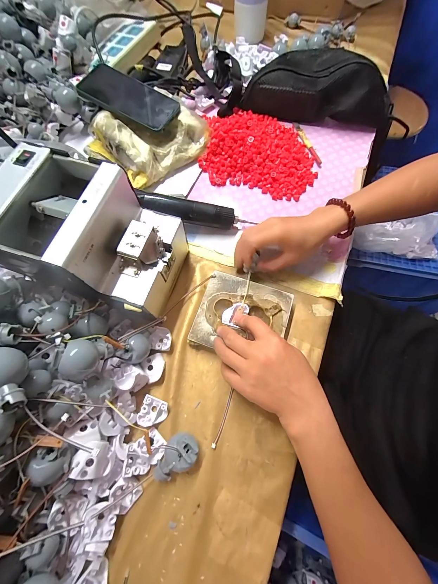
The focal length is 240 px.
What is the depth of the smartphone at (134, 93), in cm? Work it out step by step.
Edges: (84, 77), (170, 122)
Real size across the line of sight ≈ 16.5 cm
Apparent size = sqrt((170 - 84)^2 + (122 - 77)^2) = 97 px
Depth = focal length * real size / apparent size = 240 * 16.5 / 97 = 40.8 cm
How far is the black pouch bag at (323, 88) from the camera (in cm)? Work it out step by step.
Edges: (244, 90), (389, 101)
Real size across the line of sight ≈ 27.5 cm
Apparent size = sqrt((389 - 244)^2 + (101 - 90)^2) = 145 px
Depth = focal length * real size / apparent size = 240 * 27.5 / 145 = 45.5 cm
